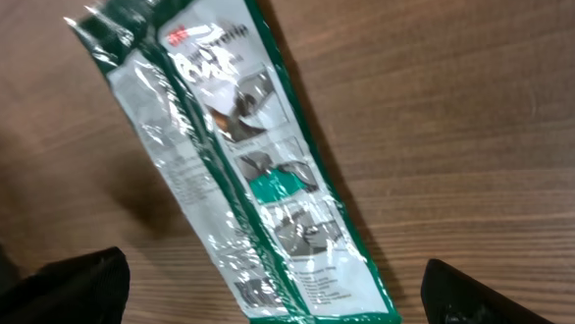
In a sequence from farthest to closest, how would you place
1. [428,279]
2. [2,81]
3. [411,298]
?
1. [2,81]
2. [411,298]
3. [428,279]

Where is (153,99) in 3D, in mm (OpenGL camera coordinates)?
(-96, 45, -223)

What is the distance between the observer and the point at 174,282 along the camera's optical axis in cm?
32.7

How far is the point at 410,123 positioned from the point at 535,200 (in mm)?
79

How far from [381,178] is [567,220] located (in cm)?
9.9

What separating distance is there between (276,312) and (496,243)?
17.3cm

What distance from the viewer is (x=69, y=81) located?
261 millimetres

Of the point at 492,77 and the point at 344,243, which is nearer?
the point at 492,77

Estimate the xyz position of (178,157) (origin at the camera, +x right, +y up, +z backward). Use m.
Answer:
(-0.083, 0.003, -0.238)

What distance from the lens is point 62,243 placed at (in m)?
0.374

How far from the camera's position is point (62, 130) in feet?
0.950

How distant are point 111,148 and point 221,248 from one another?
133 millimetres

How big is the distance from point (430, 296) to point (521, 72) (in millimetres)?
128

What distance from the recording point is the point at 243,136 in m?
0.208

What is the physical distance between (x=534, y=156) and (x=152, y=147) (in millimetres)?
247

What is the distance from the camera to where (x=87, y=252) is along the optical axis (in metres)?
0.362

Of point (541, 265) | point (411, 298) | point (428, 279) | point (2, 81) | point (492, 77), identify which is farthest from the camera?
point (2, 81)

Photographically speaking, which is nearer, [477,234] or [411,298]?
[477,234]

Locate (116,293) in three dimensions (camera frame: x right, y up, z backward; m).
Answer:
(-0.048, -0.036, -0.087)

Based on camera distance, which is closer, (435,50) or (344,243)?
(435,50)

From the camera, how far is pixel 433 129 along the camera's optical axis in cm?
18.2

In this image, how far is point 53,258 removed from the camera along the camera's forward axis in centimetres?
39.8

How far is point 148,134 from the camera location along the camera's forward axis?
24.0 centimetres
